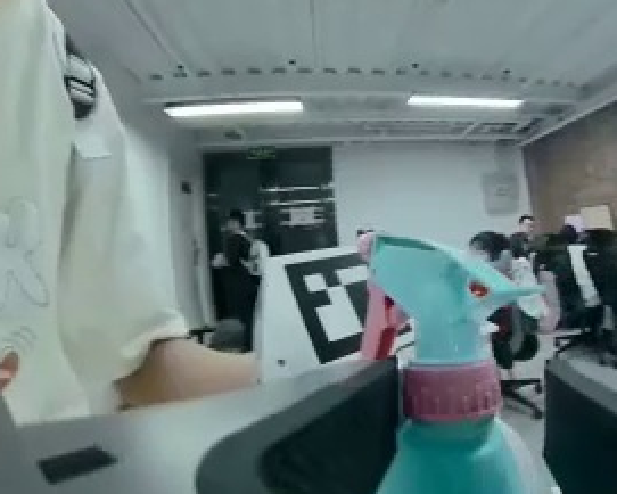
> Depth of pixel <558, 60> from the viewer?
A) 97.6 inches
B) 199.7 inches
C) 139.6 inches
A)
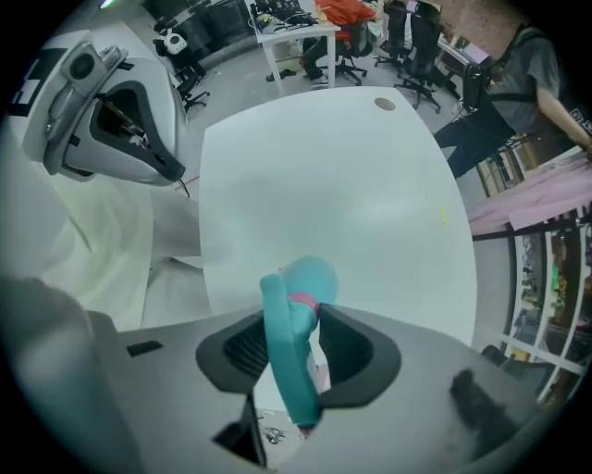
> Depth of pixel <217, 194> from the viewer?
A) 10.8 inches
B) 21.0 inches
A)
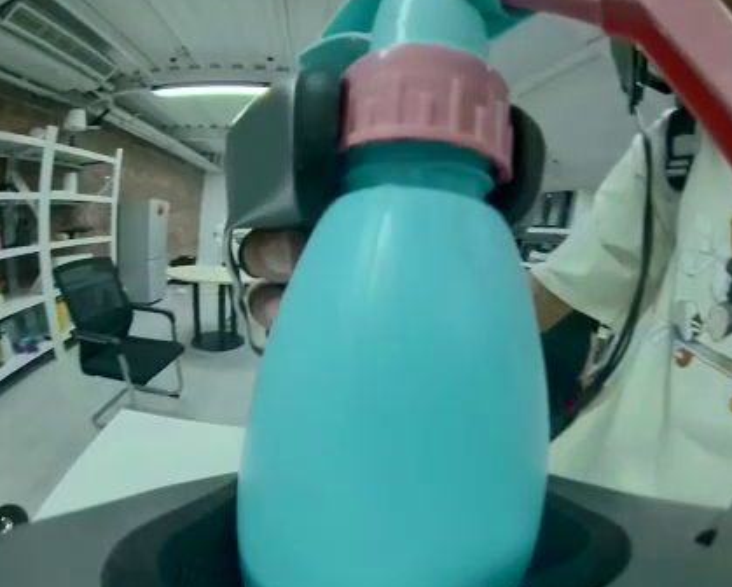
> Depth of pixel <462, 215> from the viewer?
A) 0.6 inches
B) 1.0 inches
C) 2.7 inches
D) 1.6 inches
C)
